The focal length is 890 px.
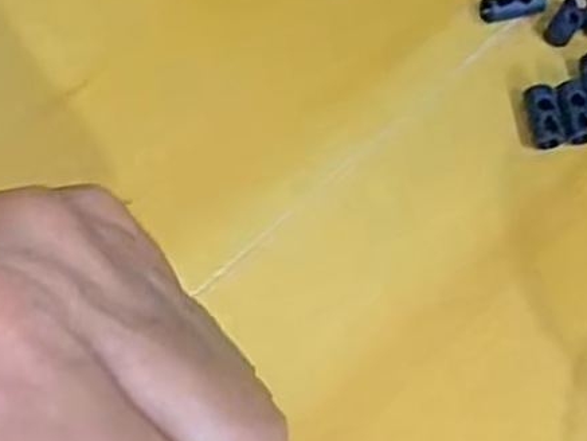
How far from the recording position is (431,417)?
0.752 feet

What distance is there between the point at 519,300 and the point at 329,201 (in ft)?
0.184

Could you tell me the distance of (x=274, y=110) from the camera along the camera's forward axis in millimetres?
261

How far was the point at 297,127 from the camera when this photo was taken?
259mm

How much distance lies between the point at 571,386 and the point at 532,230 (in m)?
0.044

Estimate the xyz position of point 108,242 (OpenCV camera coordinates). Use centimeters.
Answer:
(-3.0, 0.4, 14.1)

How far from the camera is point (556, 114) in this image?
268 mm

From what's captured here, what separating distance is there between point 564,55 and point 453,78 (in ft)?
0.115

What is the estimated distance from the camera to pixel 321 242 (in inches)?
9.70

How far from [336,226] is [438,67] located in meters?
0.063

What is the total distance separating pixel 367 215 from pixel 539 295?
1.95 inches

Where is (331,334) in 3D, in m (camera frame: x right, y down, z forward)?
(0.009, 0.029, 0.233)

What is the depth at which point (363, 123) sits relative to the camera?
0.867 ft

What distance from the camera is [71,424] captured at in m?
0.120

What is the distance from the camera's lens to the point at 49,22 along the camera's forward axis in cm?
27.2

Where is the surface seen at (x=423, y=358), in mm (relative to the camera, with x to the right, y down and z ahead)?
(33, 35, 236)

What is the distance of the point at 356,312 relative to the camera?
23.8cm
